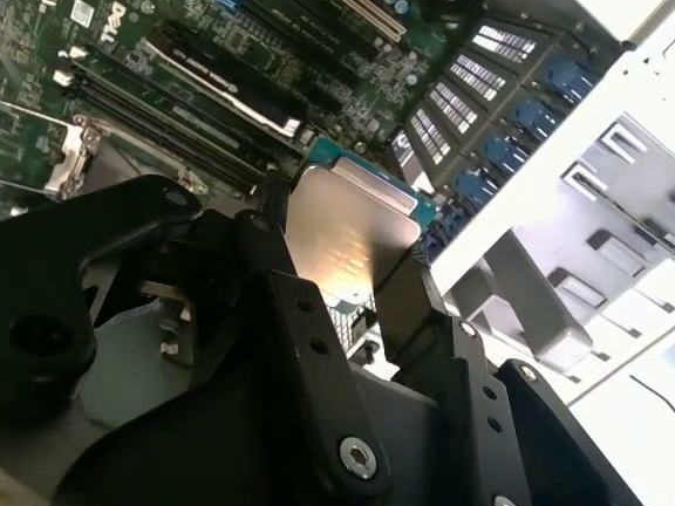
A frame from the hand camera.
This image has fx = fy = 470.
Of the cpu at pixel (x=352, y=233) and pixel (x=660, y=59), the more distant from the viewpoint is pixel (x=660, y=59).
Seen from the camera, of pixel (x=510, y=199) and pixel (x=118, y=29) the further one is pixel (x=118, y=29).
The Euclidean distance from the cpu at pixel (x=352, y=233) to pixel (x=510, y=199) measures 88 mm.
